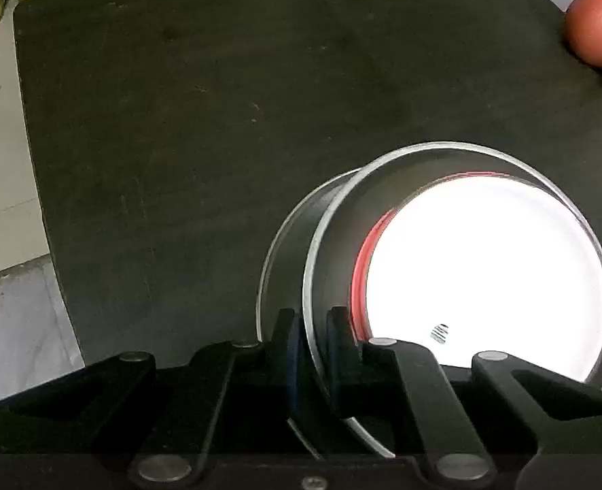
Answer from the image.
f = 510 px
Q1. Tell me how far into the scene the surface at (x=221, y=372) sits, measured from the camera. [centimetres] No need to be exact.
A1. 9 centimetres

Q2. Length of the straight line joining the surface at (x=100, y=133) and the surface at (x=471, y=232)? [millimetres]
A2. 194 millimetres

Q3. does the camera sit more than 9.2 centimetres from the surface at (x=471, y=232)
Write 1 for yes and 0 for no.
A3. 1

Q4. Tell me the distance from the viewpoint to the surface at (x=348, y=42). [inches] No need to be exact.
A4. 13 inches

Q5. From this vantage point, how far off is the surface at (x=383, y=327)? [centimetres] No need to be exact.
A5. 15 centimetres

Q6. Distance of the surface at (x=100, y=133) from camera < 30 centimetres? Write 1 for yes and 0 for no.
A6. 1

